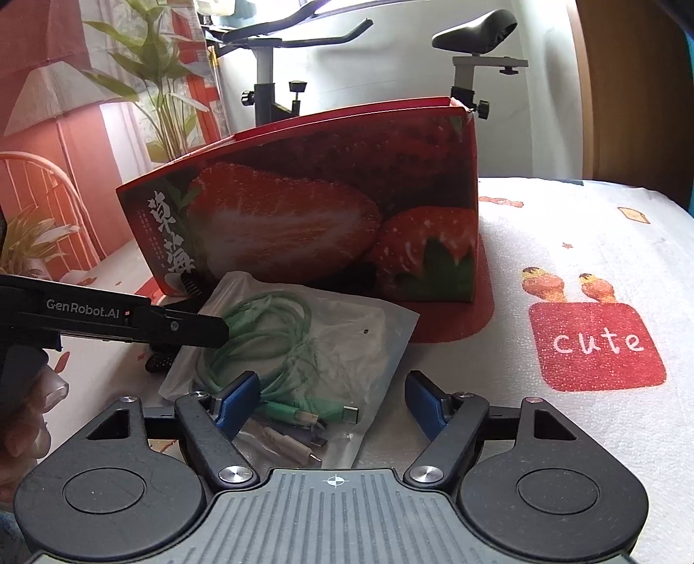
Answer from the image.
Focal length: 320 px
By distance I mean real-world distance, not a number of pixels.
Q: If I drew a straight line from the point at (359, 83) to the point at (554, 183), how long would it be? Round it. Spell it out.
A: eighty-seven centimetres
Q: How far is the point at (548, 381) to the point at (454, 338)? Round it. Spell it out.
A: six centimetres
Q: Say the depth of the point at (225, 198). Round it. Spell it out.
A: twenty-one centimetres
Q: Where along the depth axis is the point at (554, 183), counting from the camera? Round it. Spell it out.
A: thirty-six centimetres
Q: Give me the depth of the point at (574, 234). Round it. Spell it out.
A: twenty-five centimetres
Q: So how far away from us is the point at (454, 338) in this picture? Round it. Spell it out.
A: nineteen centimetres
